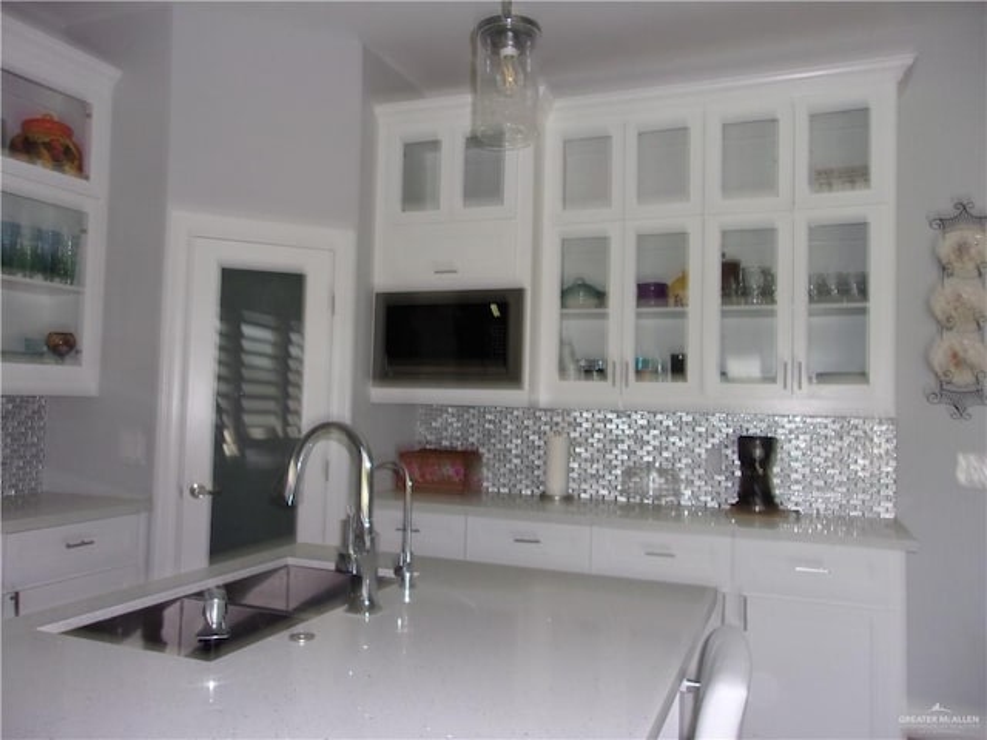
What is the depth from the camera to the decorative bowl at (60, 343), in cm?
283.4
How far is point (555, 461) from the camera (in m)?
3.152
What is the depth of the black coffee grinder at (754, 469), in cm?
289.6
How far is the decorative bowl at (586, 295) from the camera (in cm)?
309.4
